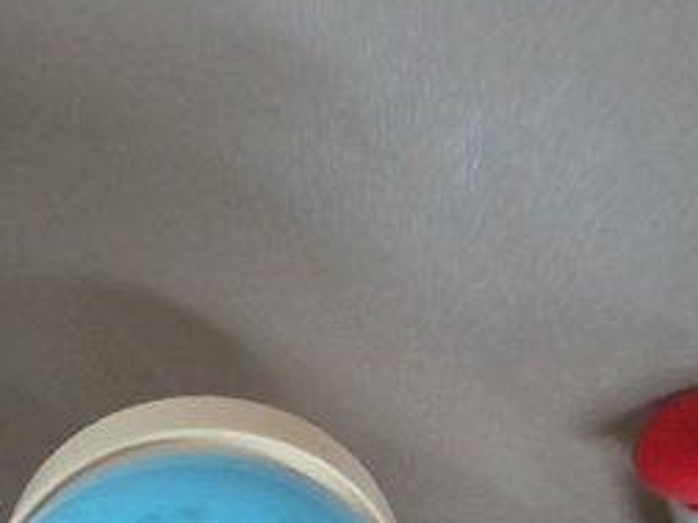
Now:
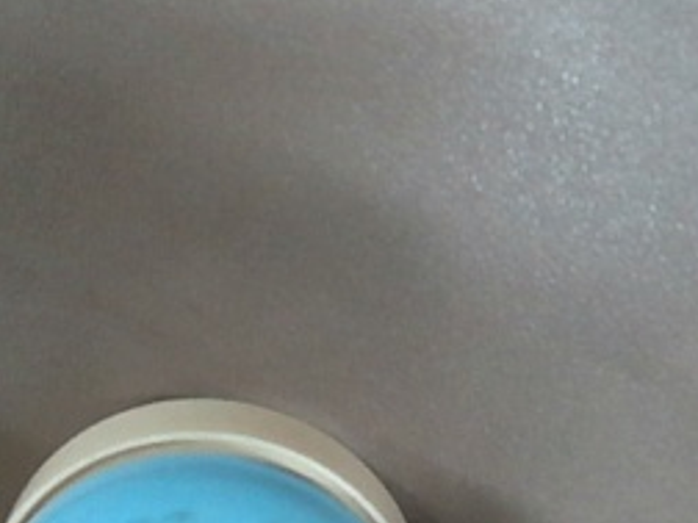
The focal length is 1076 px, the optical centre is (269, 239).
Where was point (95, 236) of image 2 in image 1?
[119, 265]
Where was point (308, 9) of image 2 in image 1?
[282, 118]
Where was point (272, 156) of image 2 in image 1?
[249, 218]
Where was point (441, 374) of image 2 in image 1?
[356, 378]
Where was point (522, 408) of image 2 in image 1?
[410, 405]
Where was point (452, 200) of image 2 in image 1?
[372, 257]
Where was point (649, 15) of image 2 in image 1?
[514, 140]
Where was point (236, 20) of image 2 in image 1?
[232, 122]
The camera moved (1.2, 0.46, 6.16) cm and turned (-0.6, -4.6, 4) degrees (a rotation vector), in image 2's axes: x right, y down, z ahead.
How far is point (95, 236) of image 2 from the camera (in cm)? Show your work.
In image 1: (119, 265)
Lens distortion: small
With the camera's turn undone = (119, 265) rotated by (0.6, 4.6, -4) degrees = (208, 261)
Disparity in x = 208 − 95 = 113 px
Pixels from centre = 208 − 269 = -61 px
Depth = (focal length × move right − pixels from centre × move ahead) / disparity = (1076 × 1.2 − (-61) × 6.16) / 113 = (1291.2 − (-375.76)) / 113 = 1666.96 / 113 = 14.8 cm
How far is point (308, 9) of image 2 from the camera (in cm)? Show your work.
In image 1: (282, 118)
Lens distortion: small
With the camera's turn undone = (282, 118) rotated by (0.6, 4.6, -4) degrees = (360, 102)
Disparity in y = 102 − 9 = 93 px
Pixels from centre = 102 − 239 = -137 px
Depth = (focal length × move down − pixels from centre × move ahead) / disparity = (1076 × 0.46 − (-137) × 6.16) / 93 = (494.96 − (-843.92)) / 93 = 1338.88 / 93 = 14.4 cm
